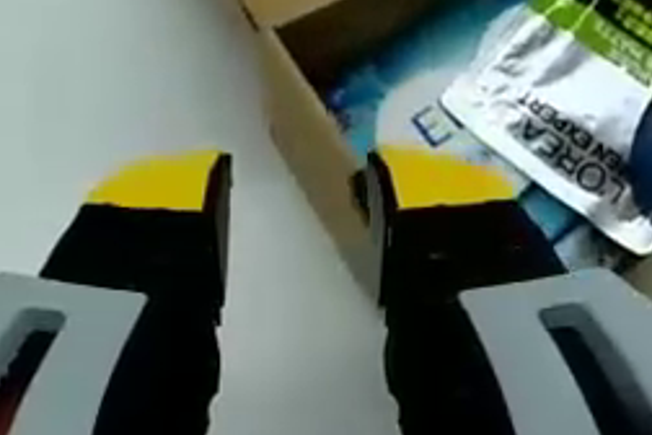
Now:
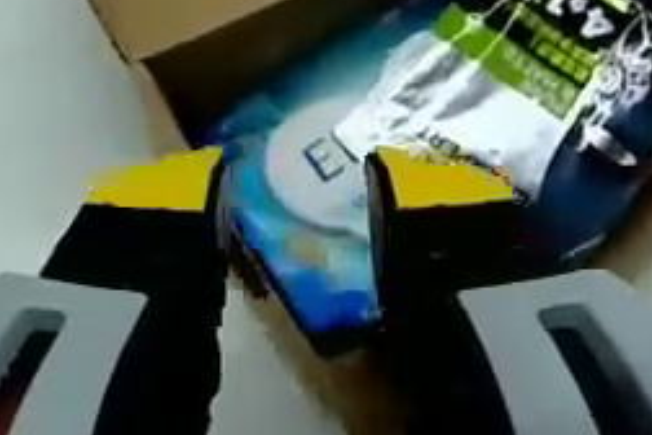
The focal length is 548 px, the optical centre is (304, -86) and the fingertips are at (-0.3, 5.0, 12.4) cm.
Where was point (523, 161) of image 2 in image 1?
[615, 124]
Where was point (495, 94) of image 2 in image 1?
[586, 63]
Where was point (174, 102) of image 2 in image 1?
[304, 69]
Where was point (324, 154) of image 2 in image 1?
[432, 121]
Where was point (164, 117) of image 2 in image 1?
[296, 83]
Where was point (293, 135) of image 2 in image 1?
[401, 105]
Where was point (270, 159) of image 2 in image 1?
[380, 127]
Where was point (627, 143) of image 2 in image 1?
out of view
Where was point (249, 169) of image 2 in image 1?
[359, 138]
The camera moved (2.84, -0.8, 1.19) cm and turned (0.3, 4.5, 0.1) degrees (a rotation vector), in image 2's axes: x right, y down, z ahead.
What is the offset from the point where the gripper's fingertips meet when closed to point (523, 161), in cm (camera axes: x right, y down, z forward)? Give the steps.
In image 1: (615, 124)
Lens distortion: too large to triangulate
Estimated depth ≈ 19.0 cm
Right of the camera ≈ 8.7 cm
Down from the camera ≈ 9.8 cm
From the fingertips = (right, down, depth) - fingertips = (8.7, 9.8, 19.0) - (-0.3, 5.0, 12.4) = (9.0, 4.8, 6.6) cm
Between the fingers? no
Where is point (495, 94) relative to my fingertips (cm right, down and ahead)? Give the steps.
In image 1: (586, 63)
Lens distortion: too large to triangulate
Estimated depth ≈ 21.3 cm
Right of the camera ≈ 8.1 cm
Down from the camera ≈ 7.6 cm
From the fingertips = (right, down, depth) - fingertips = (8.1, 7.6, 21.3) - (-0.3, 5.0, 12.4) = (8.4, 2.6, 8.9) cm
Between the fingers? no
